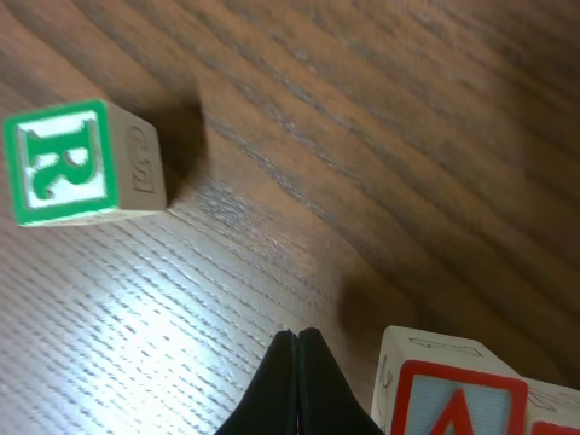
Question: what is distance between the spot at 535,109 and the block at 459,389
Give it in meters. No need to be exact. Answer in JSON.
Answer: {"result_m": 0.09}

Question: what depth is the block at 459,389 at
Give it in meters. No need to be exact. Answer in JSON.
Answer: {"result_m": 0.09}

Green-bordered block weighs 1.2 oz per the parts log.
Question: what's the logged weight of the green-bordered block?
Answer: 1.2 oz

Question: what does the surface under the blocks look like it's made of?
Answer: It looks like wood, with a visible grain.

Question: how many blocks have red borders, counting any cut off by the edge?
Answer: Two.

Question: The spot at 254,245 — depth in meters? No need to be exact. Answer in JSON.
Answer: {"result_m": 0.13}

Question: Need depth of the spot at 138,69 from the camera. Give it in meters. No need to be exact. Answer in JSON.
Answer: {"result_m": 0.13}

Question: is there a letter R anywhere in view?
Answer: Yes, there's an R on the block at the left.

